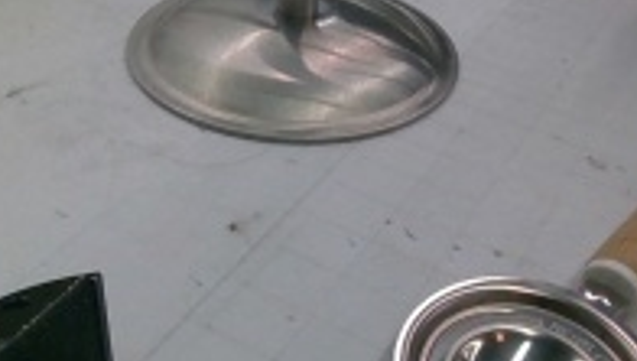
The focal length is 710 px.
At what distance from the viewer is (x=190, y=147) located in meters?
0.273

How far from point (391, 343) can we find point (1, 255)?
0.403 ft

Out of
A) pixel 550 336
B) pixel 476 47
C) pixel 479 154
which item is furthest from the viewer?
pixel 476 47

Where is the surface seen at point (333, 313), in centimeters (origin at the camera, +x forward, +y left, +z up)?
(21.1, -0.5, -4.0)

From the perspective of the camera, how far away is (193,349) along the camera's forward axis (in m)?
0.198

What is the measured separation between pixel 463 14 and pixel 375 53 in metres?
0.078

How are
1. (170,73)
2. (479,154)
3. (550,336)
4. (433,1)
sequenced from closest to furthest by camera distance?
(550,336), (479,154), (170,73), (433,1)

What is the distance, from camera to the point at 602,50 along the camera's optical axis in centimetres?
35.8

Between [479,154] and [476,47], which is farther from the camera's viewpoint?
[476,47]

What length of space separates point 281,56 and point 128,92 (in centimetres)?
6.6

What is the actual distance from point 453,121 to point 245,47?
98 mm

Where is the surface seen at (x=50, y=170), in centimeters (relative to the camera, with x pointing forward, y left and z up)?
(25.8, 9.3, 0.3)

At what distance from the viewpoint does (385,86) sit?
308 mm

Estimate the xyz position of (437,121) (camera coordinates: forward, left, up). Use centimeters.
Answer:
(29.7, -5.0, 2.4)

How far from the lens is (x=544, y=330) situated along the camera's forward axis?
19.7 cm

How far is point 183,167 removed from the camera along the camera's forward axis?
0.263 meters

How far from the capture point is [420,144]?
0.931ft

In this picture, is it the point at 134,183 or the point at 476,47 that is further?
the point at 476,47

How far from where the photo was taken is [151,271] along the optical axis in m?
0.221

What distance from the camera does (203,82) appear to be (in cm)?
30.4

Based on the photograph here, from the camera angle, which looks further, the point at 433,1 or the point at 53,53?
the point at 433,1

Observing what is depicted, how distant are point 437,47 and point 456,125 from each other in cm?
6.1

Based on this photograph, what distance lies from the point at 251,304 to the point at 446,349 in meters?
0.060
